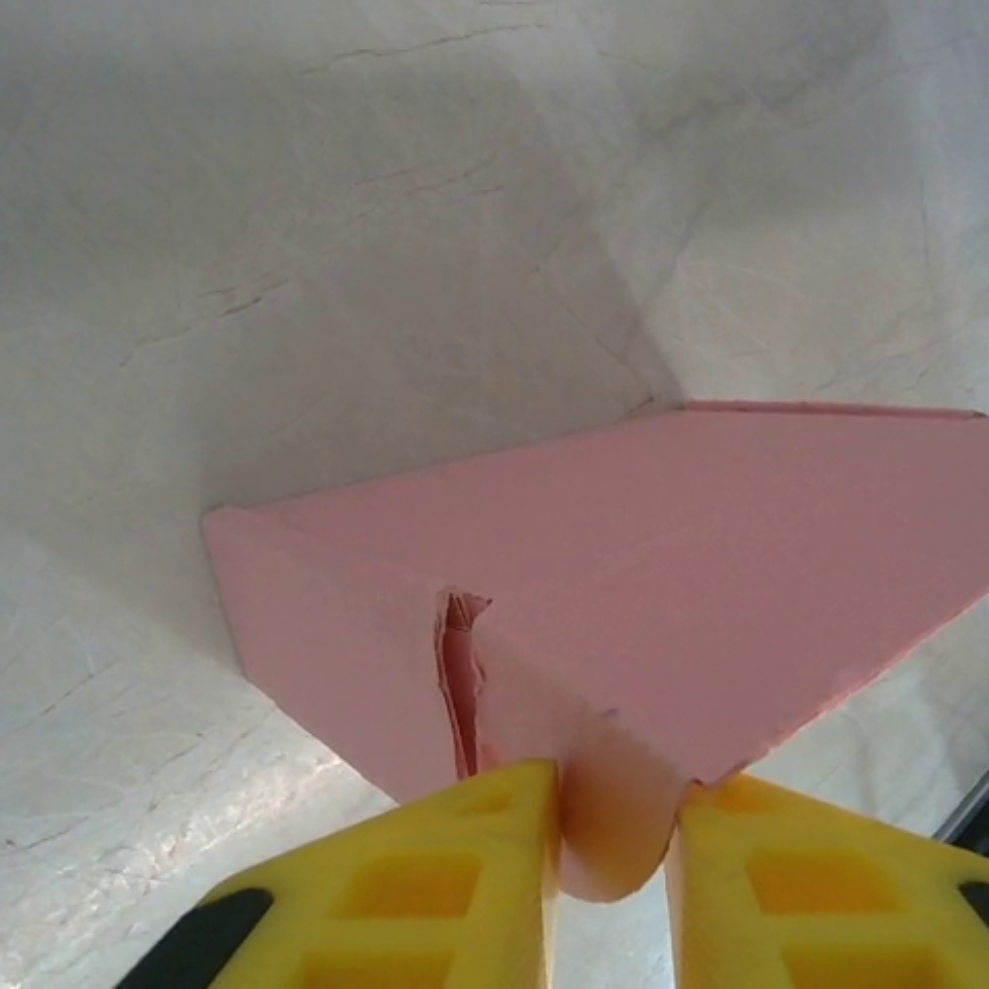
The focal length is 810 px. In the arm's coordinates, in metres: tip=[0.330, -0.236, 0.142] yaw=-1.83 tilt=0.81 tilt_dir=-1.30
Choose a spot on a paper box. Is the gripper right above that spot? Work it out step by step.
Paper box: pixel (699, 559)
Spot straight below the gripper: (491, 744)
Gap right in the picture ≈ 0.035 m
Gap up in the picture ≈ 0.022 m
Picture right, in the arm's axes = (cos(yaw), sin(yaw)) = (cos(-1.83), sin(-1.83)) = (-0.256, -0.967)
Picture up, in the arm's axes = (-sin(yaw), cos(yaw)) = (0.967, -0.256)
Move = gap right × picture right + gap up × picture up = 0.035 × (-0.256, -0.967) + 0.022 × (0.967, -0.256) = (0.012, -0.039) m
Target = tip + move = (0.330, -0.236) + (0.012, -0.039) = (0.342, -0.275) m
Length of the move = √(0.012² + (-0.039)²) = 0.041 m
Lined up (within 0.02 m)? 0.041 ≥ 0.02, so no
